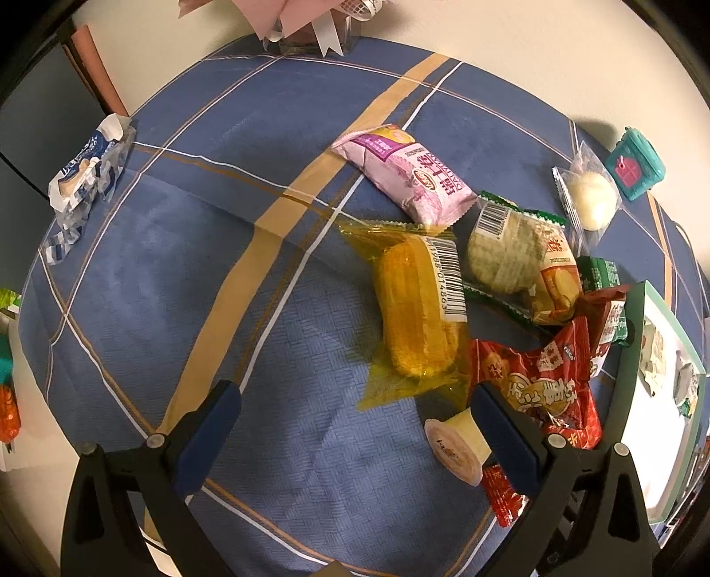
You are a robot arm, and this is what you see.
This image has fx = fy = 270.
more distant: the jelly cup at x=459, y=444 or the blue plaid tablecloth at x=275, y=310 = the blue plaid tablecloth
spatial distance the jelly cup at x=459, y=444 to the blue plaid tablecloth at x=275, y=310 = 0.132m
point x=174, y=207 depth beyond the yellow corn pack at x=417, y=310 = 0.072m
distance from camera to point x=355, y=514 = 0.134m
